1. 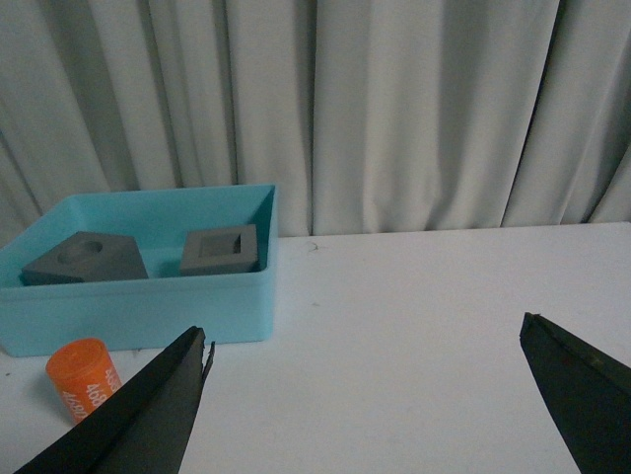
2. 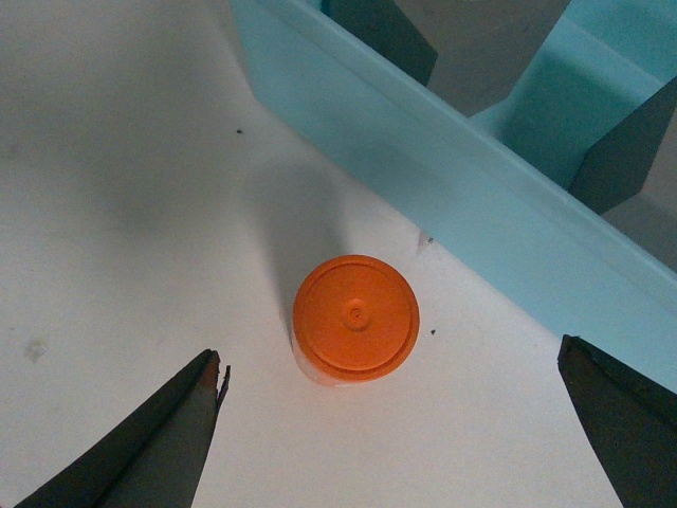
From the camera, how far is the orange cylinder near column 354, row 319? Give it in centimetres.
15.2 cm
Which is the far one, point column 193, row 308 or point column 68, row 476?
Point column 193, row 308
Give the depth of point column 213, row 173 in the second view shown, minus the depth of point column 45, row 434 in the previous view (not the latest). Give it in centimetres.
-11.7 cm
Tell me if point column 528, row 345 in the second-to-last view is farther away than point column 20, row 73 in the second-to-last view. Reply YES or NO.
NO
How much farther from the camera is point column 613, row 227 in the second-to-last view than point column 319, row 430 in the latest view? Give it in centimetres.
44.4 cm
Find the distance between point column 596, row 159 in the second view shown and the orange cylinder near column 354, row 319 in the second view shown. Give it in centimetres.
19.8 cm
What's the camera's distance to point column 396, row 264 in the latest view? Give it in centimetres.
24.3 cm
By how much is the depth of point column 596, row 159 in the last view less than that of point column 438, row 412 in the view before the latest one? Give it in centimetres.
12.2 cm
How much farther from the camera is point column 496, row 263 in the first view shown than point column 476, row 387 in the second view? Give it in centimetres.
35.4 cm
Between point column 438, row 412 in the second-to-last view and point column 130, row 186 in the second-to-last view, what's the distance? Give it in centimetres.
53.5 cm
